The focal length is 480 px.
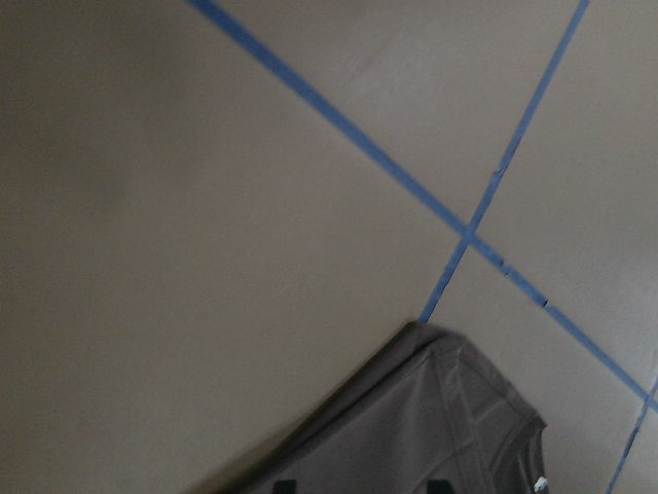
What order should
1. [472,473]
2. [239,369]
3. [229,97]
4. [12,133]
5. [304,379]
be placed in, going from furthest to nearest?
[472,473], [304,379], [239,369], [229,97], [12,133]

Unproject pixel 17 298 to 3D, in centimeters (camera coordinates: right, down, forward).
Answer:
(-14.7, 2.3, 22.5)

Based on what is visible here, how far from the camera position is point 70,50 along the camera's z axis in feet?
0.724

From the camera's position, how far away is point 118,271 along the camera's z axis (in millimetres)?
246

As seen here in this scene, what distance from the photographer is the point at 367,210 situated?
1.052ft

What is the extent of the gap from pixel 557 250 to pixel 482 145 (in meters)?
0.139

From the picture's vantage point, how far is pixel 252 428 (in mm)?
301

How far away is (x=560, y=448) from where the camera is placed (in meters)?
0.490

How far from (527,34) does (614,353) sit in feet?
1.153

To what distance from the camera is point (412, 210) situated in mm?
341

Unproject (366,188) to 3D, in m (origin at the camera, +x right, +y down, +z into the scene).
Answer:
(0.025, -0.041, 0.318)

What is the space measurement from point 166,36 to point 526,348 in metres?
0.380

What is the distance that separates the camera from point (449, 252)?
1.199 feet

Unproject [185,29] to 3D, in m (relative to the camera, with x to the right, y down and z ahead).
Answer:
(-0.074, -0.113, 0.244)

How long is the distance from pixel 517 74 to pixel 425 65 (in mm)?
96

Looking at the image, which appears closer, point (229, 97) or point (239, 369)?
point (229, 97)

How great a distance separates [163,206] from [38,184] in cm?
5.7

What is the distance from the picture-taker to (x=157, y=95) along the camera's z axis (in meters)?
0.242

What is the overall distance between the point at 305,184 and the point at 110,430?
17.5 cm

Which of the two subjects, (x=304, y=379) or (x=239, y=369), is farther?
(x=304, y=379)

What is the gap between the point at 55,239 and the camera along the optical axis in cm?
22.9

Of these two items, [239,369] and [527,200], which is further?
[527,200]

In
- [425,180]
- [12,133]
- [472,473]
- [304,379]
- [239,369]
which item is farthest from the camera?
[472,473]
